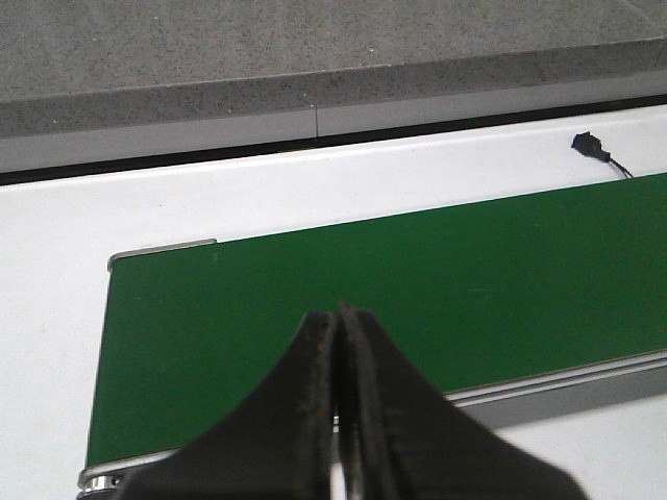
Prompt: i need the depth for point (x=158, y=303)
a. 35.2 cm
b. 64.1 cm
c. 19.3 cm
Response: a

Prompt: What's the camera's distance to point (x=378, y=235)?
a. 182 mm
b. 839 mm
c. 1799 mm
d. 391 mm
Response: d

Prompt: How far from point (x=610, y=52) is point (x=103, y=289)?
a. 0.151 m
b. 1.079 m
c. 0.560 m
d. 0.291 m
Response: c

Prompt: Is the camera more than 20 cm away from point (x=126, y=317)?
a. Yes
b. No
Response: a

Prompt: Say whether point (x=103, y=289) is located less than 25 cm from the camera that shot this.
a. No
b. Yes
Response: a

